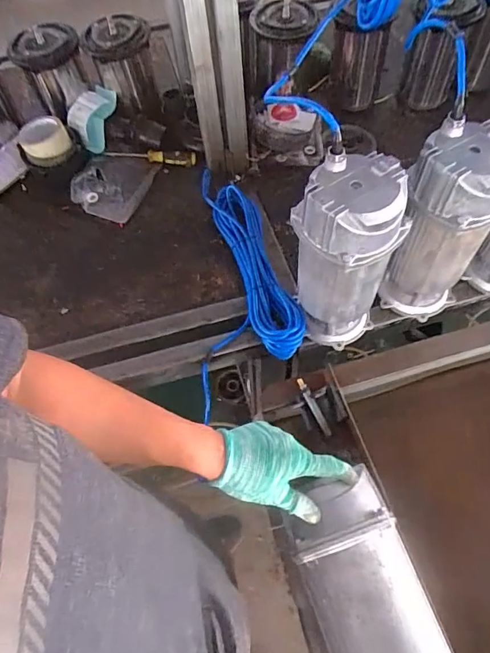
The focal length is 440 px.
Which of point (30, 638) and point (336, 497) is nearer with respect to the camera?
point (30, 638)

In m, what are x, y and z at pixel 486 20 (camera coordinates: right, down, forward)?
(0.505, -0.639, 0.927)

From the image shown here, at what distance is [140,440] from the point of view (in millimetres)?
482

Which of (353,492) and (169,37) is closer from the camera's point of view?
(353,492)

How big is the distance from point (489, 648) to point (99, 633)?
2.502 ft

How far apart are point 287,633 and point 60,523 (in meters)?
1.278

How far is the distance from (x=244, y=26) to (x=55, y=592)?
1014 mm

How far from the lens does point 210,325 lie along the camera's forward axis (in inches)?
31.00

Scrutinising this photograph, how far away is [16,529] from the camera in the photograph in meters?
0.223

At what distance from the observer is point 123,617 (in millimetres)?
281

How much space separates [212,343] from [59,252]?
1.407 ft

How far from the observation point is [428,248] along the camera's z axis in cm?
62.5

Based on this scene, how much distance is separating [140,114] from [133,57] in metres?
0.112

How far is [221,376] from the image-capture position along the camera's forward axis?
1.659m

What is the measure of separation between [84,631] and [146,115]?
1.003 m

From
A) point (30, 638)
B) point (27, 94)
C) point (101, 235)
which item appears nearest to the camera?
point (30, 638)

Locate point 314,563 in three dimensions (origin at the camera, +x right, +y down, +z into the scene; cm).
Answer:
(7.8, 26.8, 50.2)

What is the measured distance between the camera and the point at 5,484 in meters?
0.233

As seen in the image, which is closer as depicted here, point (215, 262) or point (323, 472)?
point (323, 472)

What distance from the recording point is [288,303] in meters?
0.765

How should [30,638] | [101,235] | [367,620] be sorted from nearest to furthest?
[30,638]
[367,620]
[101,235]

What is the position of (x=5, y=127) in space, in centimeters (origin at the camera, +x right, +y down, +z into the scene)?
(-54.0, -44.9, 100.4)

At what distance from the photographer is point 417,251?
649 millimetres
